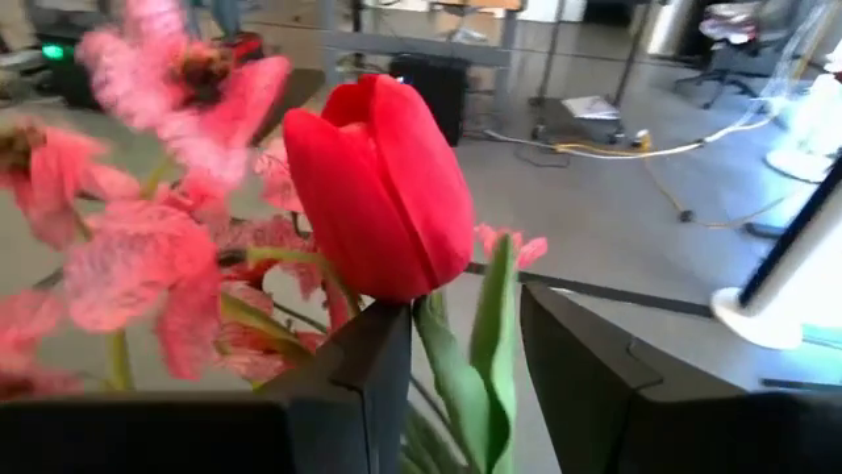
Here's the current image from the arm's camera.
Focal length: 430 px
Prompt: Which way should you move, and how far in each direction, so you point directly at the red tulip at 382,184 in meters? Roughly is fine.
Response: The move is 0.02 m left and 0.03 m up.

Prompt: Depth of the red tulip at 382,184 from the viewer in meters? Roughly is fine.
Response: Depth: 0.09 m.

